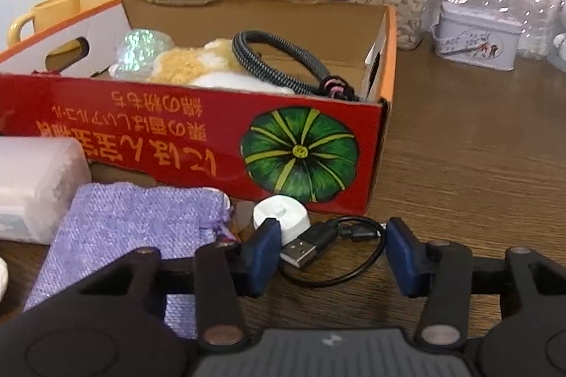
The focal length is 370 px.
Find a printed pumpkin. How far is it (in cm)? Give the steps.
Position in the image: (301, 153)
Opposite edges: (244, 135), (356, 170)
Size in the image = sqrt((356 - 244)^2 + (170 - 135)^2) = 117 px
Physical size ≈ 5.8 cm
Depth = focal length * physical size / size in the image = 370 * 5.8 / 117 = 18.3 cm
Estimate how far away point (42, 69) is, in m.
0.27
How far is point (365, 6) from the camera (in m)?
0.35
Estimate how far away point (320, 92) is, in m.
0.25
